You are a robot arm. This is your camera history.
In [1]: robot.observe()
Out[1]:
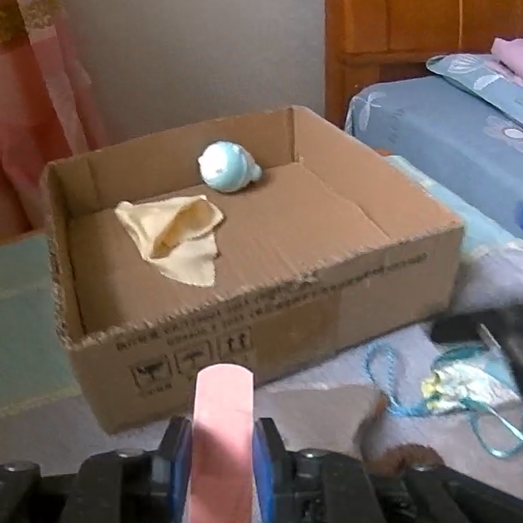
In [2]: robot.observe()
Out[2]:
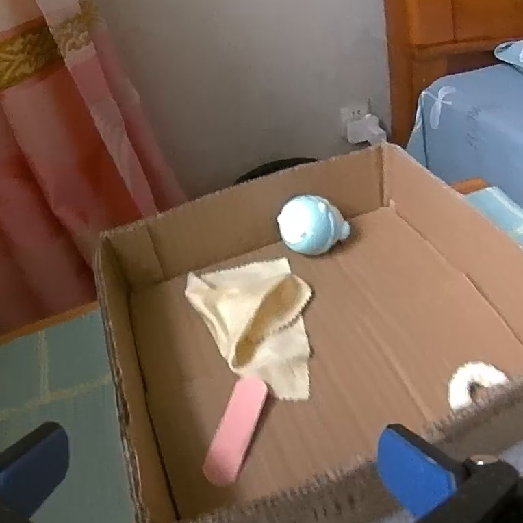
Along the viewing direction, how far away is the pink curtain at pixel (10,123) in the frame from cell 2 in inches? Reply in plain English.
Close to 21.9 in.

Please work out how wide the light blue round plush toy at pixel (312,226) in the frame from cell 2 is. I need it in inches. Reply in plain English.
About 1.9 in across.

